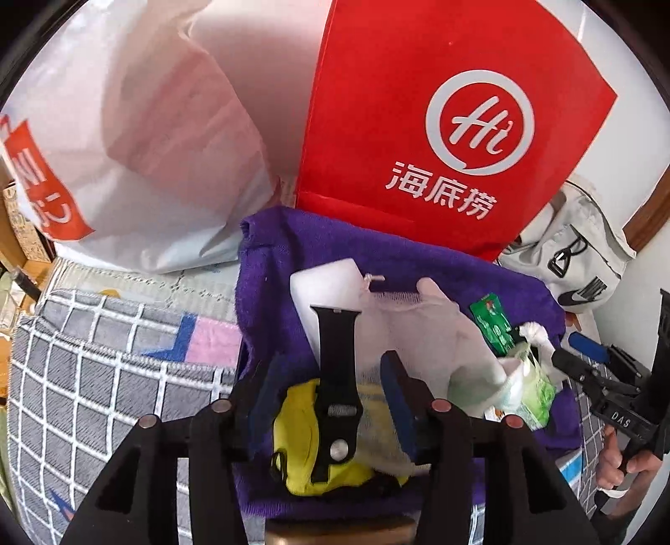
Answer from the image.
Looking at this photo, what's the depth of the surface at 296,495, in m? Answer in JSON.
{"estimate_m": 0.109}
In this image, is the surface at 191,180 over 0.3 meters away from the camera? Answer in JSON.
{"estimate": false}
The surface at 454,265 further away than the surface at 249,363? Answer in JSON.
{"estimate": true}
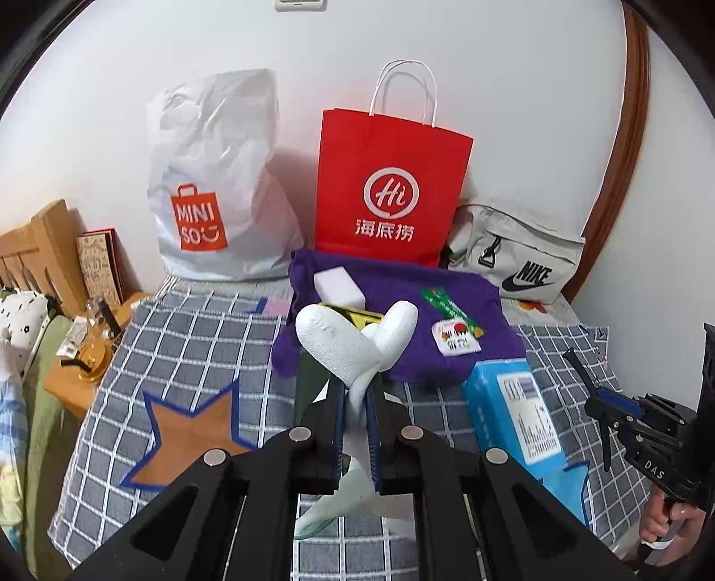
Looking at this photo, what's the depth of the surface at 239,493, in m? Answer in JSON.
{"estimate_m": 0.060}
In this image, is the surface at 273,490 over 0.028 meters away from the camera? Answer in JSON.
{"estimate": true}
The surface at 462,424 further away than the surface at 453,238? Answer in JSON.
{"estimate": false}
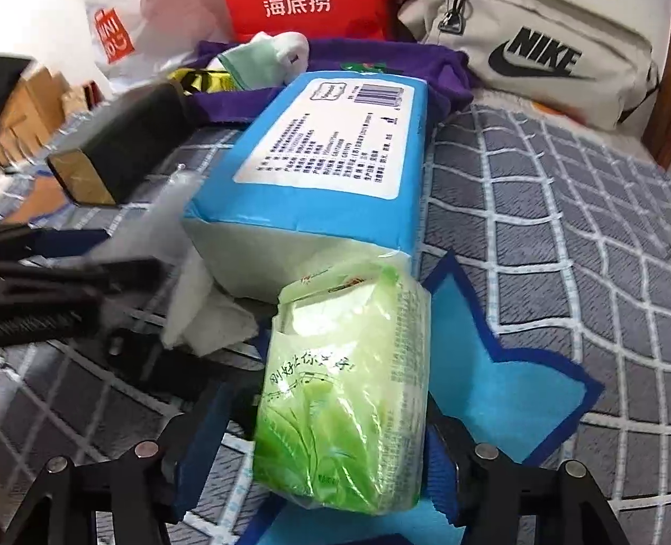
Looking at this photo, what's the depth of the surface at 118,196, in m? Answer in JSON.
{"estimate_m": 0.213}
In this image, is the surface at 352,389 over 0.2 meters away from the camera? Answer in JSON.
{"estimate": false}
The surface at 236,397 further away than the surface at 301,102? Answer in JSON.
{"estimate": false}
